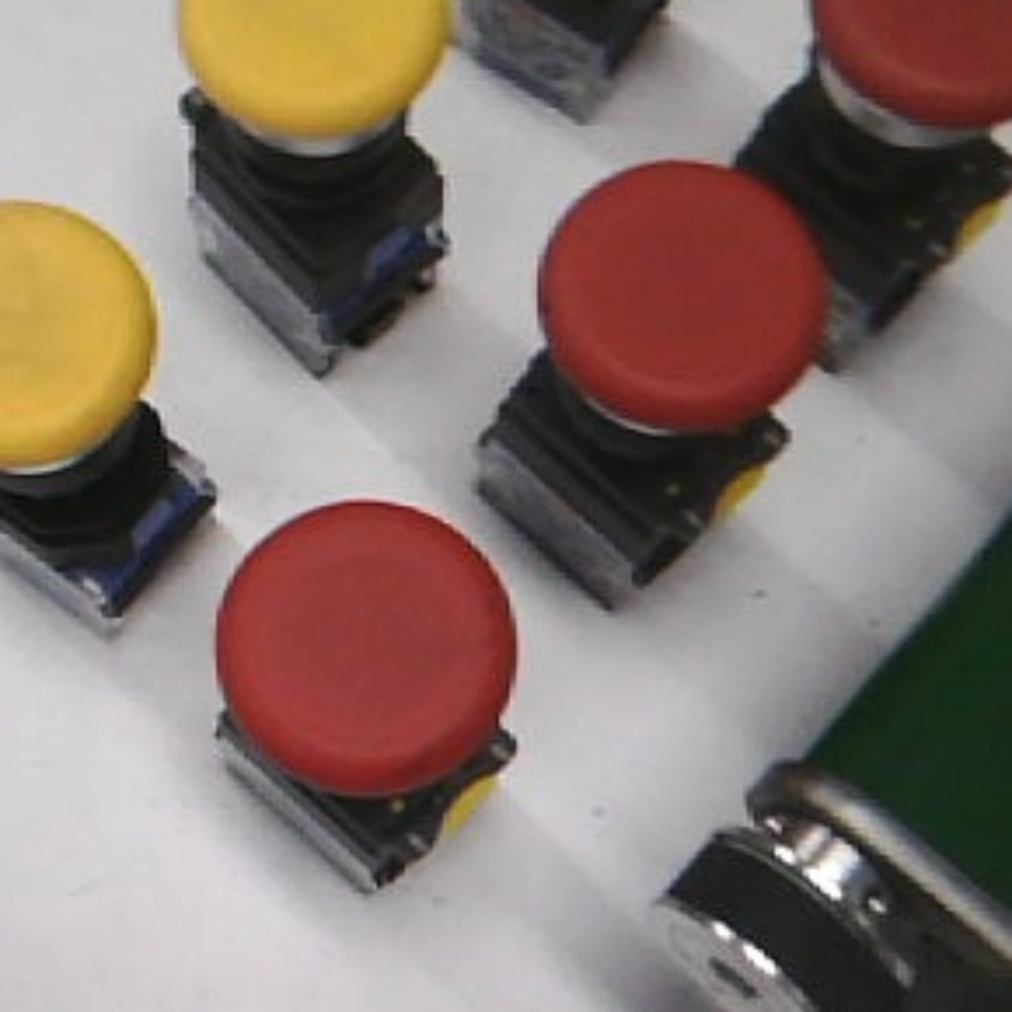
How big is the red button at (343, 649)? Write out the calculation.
Actual span ≈ 3.7 cm
Endpoints: (218, 649), (514, 649)
Span in the image = 514 - 218 = 296 px
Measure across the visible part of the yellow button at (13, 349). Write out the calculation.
Actual span ≈ 3.7 cm
Endpoints: (13, 204), (13, 469)
Span in the image = 469 - 204 = 265 px
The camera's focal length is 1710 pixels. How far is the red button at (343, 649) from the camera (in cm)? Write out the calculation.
Distance from the camera = focal length · actual span / span in the image = 1710 · 3.7 / 296 = 21.4 cm
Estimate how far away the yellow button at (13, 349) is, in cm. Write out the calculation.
Distance from the camera = focal length · actual span / span in the image = 1710 · 3.7 / 265 = 23.9 cm
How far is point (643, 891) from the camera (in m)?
0.280
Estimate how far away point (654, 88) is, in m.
0.320
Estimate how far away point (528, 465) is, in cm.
27.2
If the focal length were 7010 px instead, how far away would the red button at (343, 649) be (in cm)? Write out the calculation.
Distance from the camera = focal length · actual span / span in the image = 7010 · 3.7 / 296 = 87.6 cm
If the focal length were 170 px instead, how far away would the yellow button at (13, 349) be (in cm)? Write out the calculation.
Distance from the camera = focal length · actual span / span in the image = 170 · 3.7 / 265 = 2.4 cm
